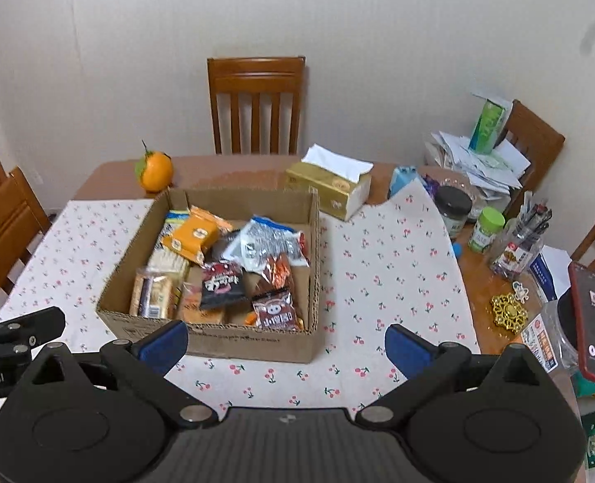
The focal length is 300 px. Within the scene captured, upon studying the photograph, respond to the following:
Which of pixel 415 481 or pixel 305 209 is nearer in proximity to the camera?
pixel 415 481

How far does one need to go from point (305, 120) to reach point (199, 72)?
0.509 meters

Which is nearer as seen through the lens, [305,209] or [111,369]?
[111,369]

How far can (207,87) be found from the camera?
3.813ft

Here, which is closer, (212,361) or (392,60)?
(212,361)

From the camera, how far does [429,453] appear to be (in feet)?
0.134

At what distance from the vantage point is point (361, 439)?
0.048 m

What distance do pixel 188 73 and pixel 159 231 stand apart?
38.96 inches

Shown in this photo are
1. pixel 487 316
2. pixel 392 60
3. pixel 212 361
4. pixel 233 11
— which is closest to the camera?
pixel 212 361

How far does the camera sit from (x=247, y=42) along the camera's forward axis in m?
1.030

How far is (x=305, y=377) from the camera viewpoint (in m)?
0.334

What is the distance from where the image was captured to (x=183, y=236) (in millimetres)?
408

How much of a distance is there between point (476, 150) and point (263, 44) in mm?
945

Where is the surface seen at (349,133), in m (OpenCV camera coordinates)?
(0.238, -0.491, 1.325)

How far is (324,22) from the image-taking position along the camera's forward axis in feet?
3.204

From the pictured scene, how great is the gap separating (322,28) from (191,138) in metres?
0.769

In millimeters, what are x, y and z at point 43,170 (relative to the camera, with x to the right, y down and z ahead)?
(-1566, -465, 1379)

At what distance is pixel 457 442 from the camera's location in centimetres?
4.2

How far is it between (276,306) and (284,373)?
0.267ft

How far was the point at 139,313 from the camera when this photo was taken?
34.1 centimetres

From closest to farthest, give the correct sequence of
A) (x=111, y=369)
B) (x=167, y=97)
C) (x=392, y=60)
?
(x=111, y=369) < (x=392, y=60) < (x=167, y=97)

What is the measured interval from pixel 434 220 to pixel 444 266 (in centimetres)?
8.2

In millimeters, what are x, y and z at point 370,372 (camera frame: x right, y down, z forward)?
(90, 157, 341)
